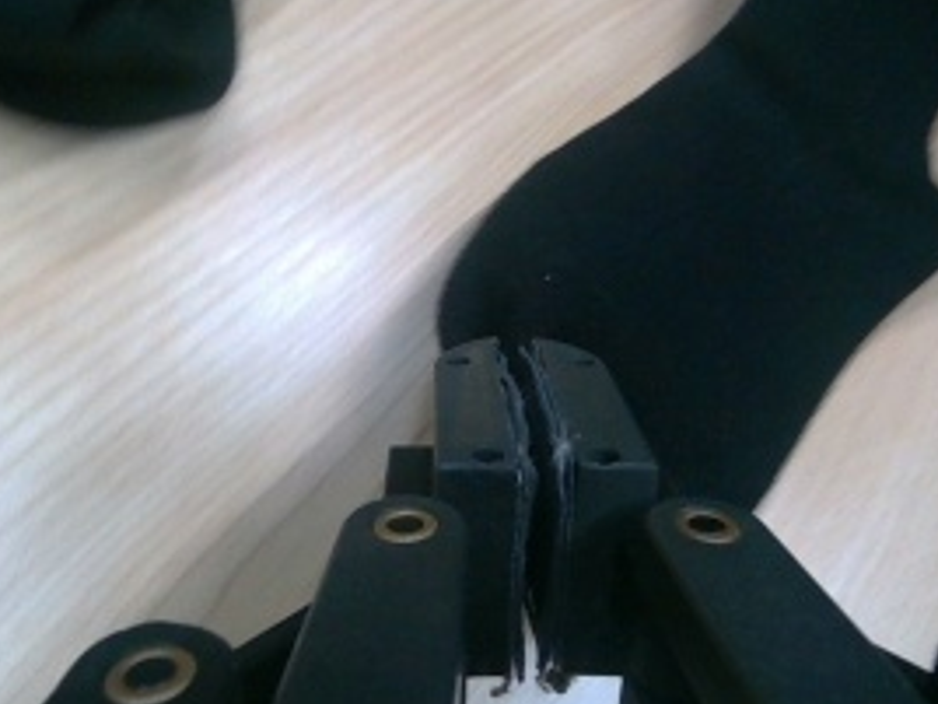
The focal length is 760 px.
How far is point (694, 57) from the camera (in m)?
0.219
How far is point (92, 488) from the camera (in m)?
0.126
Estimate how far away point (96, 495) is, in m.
0.125
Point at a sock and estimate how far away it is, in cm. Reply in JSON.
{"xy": [705, 246], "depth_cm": 17.6}
